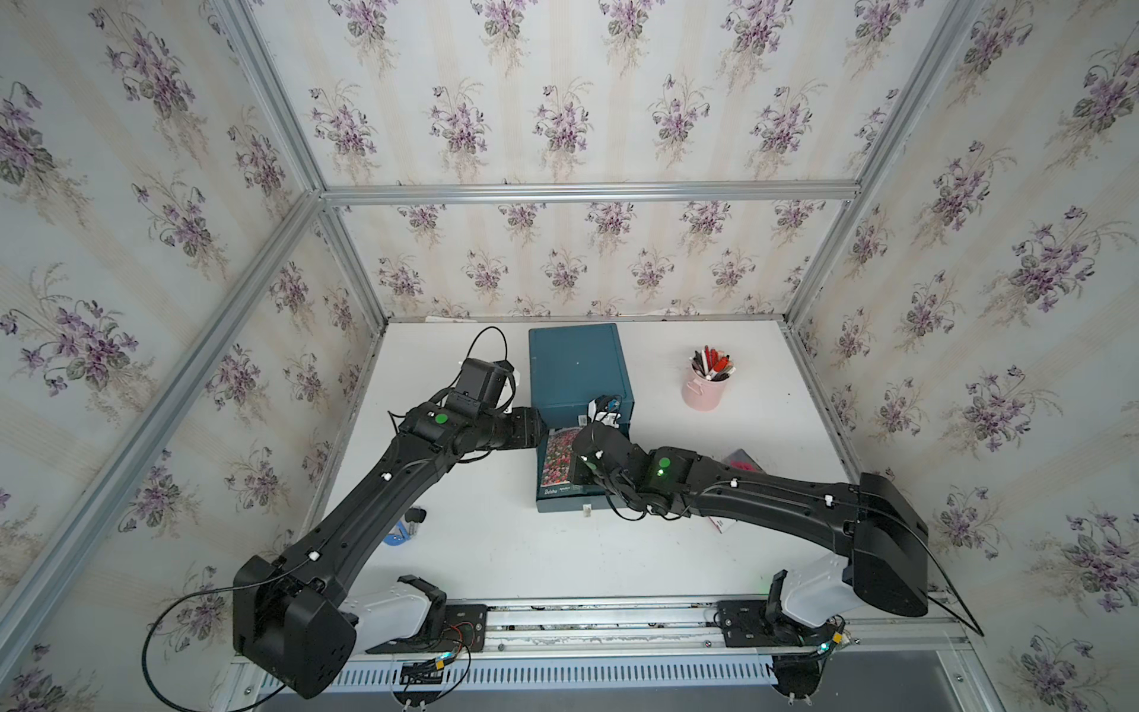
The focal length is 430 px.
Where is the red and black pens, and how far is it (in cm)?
(706, 362), 100.1 cm
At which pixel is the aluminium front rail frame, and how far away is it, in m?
(605, 645), 0.736 m
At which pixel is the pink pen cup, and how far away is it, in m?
(702, 394), 0.973 m
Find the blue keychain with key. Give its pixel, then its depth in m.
(414, 517), 0.843 m
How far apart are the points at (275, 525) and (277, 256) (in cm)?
51.0
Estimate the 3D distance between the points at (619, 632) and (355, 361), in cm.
89.6
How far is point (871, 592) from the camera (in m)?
0.450
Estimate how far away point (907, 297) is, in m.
0.870
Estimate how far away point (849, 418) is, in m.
1.050
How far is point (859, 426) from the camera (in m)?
1.018
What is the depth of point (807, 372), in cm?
114.5
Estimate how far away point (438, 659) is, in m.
0.707
